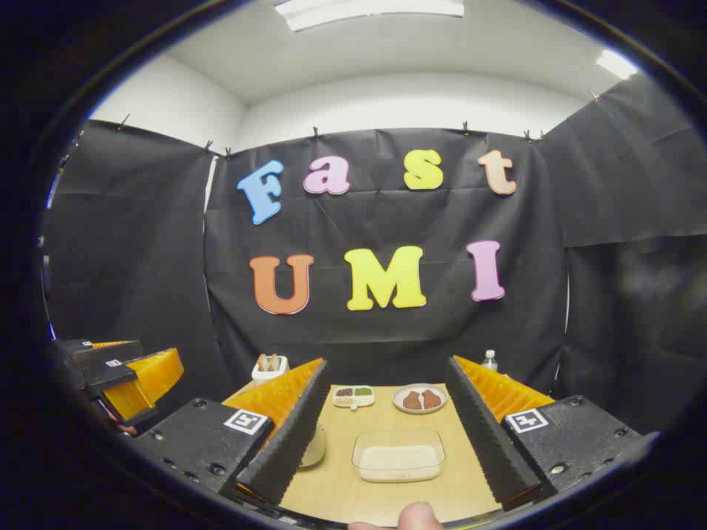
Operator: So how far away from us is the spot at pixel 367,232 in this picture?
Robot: 1.078 m
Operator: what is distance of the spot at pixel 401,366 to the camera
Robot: 0.988 m
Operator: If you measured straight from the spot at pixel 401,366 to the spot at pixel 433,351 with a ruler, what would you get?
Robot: 0.170 m
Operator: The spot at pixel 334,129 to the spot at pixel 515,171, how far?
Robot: 1.056 m
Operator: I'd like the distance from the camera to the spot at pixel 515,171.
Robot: 0.983 m
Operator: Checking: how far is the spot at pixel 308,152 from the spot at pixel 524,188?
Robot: 1.168 m
